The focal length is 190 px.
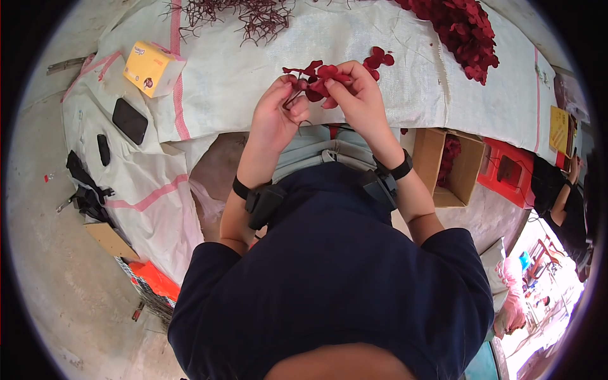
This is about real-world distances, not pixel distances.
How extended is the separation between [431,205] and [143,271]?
104.4cm

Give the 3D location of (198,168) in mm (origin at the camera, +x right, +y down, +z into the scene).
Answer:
(-644, -174, 1066)

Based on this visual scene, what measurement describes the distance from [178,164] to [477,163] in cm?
136.3

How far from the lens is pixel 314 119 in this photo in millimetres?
338

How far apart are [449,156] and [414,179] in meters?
0.925

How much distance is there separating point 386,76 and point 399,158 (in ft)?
0.627

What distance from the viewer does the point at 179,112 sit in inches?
13.13

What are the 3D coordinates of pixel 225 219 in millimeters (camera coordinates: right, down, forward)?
(-131, 37, 307)

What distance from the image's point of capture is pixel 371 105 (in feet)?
0.648

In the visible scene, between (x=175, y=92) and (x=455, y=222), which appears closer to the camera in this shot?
(x=175, y=92)

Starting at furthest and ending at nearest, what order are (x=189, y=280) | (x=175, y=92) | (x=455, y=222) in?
1. (x=455, y=222)
2. (x=175, y=92)
3. (x=189, y=280)

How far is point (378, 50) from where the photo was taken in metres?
0.266

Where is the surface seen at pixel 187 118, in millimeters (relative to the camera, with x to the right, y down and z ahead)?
(-251, -170, 341)

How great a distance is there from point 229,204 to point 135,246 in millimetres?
719

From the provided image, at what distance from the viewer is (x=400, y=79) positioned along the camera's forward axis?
0.293 metres

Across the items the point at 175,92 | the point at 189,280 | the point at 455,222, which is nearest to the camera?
the point at 189,280

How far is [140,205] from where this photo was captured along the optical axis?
48.5cm

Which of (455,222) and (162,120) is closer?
(162,120)

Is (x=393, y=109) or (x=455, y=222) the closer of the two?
(x=393, y=109)

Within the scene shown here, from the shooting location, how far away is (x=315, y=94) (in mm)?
241

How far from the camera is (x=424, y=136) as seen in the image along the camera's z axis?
30.33 inches

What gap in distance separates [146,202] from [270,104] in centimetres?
60.2

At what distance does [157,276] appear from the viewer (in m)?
0.622
